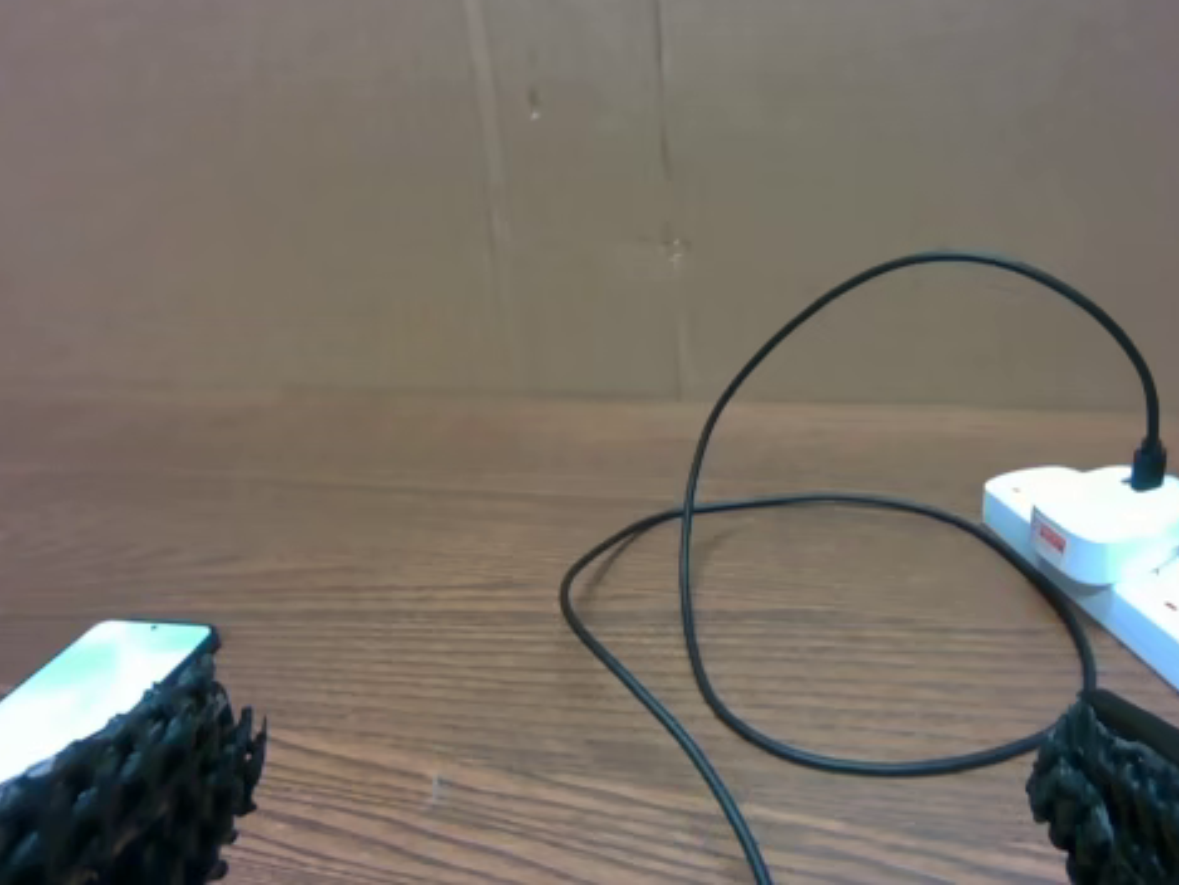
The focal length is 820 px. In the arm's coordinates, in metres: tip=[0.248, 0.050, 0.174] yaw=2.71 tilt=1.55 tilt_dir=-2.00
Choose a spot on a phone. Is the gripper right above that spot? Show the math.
Phone: at (124, 657)
Where the gripper would land: below the image
Error right in the image: about -0.282 m
Error up in the image: about 0.237 m
Image right, in the arm's axes = (cos(yaw), sin(yaw)) = (cos(2.71), sin(2.71)) = (-0.908, 0.418)
Image up, in the arm's axes = (-sin(yaw), cos(yaw)) = (-0.418, -0.908)
Move = error right * image right + error up * image up = -0.282 * (-0.908, 0.418) + 0.237 * (-0.418, -0.908) = (0.157, -0.333) m
Goal = tip + move = (0.248, 0.050) + (0.157, -0.333) = (0.405, -0.283) m
Length of the move = sqrt(0.157^2 + (-0.333)^2) = 0.368 m
Lined up (within 0.02 m)? 0.368 >= 0.02, so no
